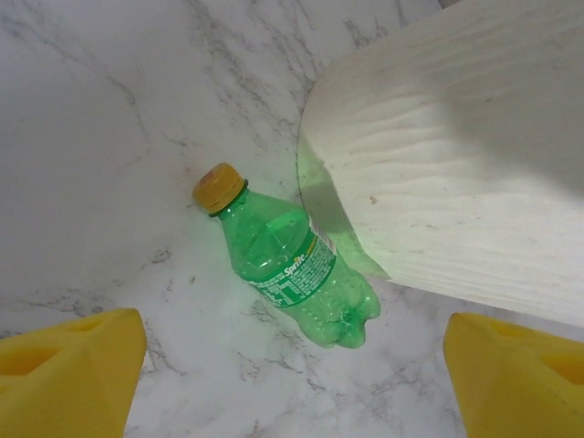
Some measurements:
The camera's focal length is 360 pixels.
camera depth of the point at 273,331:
11.0 in.
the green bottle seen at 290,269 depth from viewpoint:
8.5 in.
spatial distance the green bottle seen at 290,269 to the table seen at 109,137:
5.0 in.
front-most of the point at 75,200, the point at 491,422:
The point at 491,422.
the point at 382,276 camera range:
11.8 in.
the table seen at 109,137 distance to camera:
7.6 in.
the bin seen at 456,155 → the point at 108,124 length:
7.5 in.
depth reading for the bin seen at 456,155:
7.6 in.
